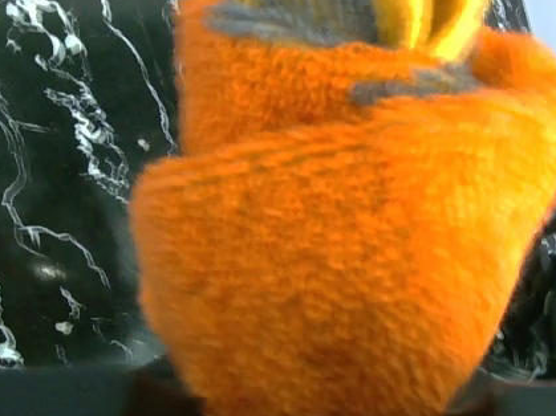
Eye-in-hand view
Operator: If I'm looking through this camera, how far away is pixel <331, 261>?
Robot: The camera is separated from pixel <331, 261> by 0.068 metres.
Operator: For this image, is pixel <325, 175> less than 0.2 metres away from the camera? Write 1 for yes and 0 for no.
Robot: 1
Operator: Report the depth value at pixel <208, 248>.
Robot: From where the picture was taken, pixel <208, 248> is about 0.072 metres away.
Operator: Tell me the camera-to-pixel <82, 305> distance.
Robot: The distance between the lens and pixel <82, 305> is 0.328 metres.
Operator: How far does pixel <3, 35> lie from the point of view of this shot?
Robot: Pixel <3, 35> lies at roughly 0.322 metres from the camera.
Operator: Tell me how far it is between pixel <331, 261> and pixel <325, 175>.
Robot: Measured point to point, pixel <331, 261> and pixel <325, 175> are 0.012 metres apart.
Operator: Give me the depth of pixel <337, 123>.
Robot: Looking through the camera, pixel <337, 123> is about 0.073 metres away.
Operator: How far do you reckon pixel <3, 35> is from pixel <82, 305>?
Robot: Pixel <82, 305> lies at a distance from pixel <3, 35> of about 0.166 metres.
